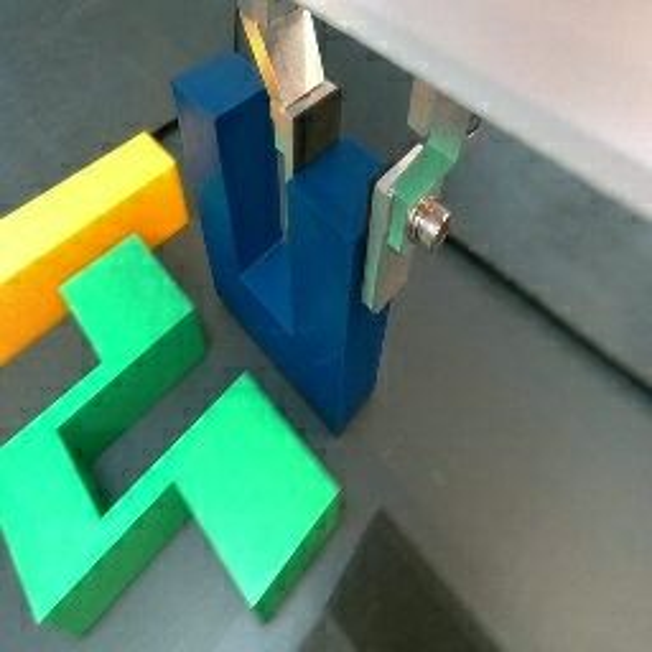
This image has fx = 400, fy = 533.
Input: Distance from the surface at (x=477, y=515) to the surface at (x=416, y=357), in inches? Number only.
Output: 2.7
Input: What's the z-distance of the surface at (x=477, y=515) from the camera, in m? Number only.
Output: 0.184
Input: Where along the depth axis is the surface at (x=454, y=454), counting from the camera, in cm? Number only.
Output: 19.8
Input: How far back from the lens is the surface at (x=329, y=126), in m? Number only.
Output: 0.142
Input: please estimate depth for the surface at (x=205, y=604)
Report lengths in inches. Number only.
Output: 6.6
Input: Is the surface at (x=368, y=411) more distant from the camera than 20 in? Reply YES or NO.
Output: NO.
